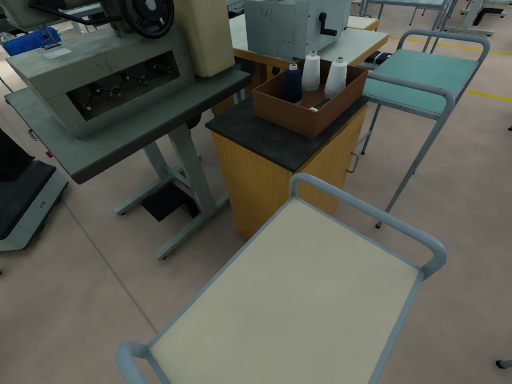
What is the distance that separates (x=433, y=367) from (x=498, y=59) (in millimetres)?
3255

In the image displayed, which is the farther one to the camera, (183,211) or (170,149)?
(170,149)

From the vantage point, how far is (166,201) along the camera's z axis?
4.429 ft

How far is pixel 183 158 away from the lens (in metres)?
1.052

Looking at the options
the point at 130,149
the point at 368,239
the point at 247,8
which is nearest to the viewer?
the point at 368,239

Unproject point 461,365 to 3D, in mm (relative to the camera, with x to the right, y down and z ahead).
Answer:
(795, 671, 893)

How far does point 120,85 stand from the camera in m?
0.739

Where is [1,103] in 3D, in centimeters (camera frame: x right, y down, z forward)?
(-307.8, -107.0, 279.1)

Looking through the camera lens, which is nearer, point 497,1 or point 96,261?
point 96,261

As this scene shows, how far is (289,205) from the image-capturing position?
613 mm

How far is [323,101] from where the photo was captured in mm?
790

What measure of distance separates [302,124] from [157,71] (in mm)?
601

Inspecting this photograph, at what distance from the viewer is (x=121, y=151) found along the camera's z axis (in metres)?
0.682

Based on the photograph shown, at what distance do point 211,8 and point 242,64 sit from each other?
49.4 cm

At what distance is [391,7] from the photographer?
403.8cm

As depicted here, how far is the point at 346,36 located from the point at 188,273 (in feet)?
4.680

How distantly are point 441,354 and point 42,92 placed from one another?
1.615m

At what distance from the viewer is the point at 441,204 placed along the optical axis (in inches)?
53.84

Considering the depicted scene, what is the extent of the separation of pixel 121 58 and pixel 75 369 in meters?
1.253

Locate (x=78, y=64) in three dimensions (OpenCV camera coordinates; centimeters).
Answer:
(-48.6, -34.9, 63.2)

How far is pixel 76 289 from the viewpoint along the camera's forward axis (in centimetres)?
121.5

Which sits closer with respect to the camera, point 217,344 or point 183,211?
point 217,344

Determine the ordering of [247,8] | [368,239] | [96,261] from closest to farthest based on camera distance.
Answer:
[368,239], [247,8], [96,261]
